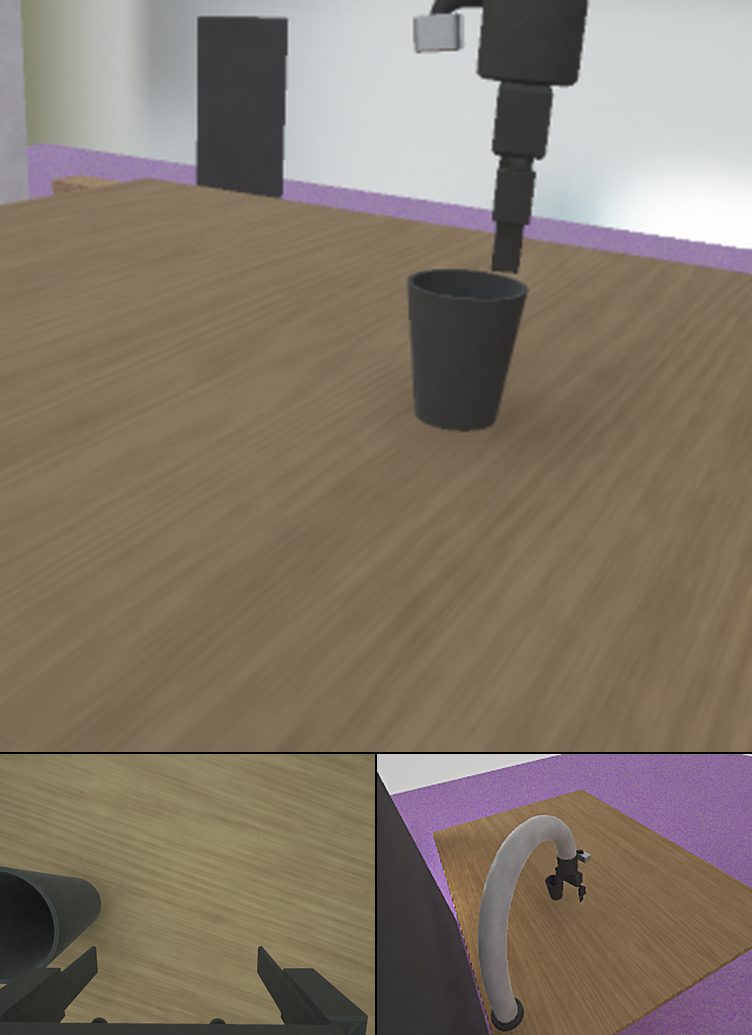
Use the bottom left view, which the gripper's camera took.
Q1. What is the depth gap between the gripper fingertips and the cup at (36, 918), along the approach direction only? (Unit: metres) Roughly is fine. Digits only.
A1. 0.06

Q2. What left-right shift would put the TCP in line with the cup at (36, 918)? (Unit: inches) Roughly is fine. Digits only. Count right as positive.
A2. -5

